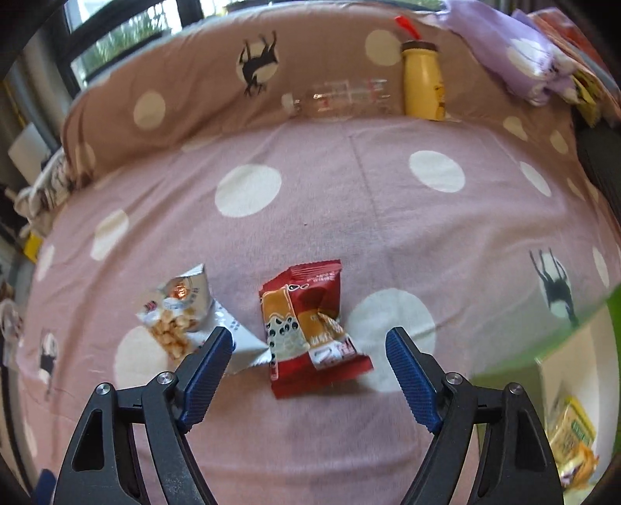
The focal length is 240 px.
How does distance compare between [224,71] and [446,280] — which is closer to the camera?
[446,280]

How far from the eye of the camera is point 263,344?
14.0 cm

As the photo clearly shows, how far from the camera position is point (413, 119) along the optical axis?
0.272m

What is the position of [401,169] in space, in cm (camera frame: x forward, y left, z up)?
(21.8, -9.5, 9.8)

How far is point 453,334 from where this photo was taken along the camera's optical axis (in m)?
0.140

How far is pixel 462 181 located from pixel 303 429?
267 mm

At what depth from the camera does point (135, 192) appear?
24.5cm

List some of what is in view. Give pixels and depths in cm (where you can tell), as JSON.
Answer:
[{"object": "clear plastic bottle", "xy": [342, 97]}, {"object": "yellow bottle", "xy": [420, 81], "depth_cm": 24.8}, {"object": "green box", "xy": [574, 342]}, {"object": "red snack packet", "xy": [310, 326], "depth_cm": 13.6}]

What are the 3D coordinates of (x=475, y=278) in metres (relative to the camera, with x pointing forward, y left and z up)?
(0.156, -0.133, -0.010)

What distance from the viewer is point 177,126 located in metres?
0.303

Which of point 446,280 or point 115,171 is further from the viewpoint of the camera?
point 115,171

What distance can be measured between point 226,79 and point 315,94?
14.0cm

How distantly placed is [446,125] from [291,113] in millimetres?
230

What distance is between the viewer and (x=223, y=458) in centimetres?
11.4

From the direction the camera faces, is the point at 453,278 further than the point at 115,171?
No

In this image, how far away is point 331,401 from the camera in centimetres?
13.0

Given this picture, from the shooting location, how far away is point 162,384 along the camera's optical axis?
65 millimetres

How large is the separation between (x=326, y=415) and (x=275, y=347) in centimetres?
5.3
